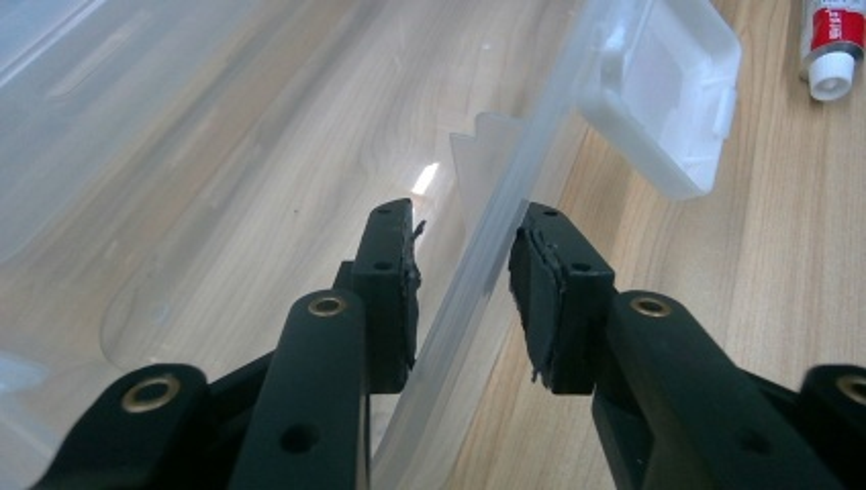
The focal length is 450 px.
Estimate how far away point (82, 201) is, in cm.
24.0
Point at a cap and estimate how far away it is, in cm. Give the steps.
Location: (832, 70)
Opposite edges: (832, 54), (832, 99)
Span in pixels = 99 - 54 = 45 px
True span ≈ 2.0 cm
Distance = focal length × true span / span in pixels = 450 × 2.0 / 45 = 20.0 cm
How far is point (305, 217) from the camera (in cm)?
21.4
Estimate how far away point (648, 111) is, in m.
0.130
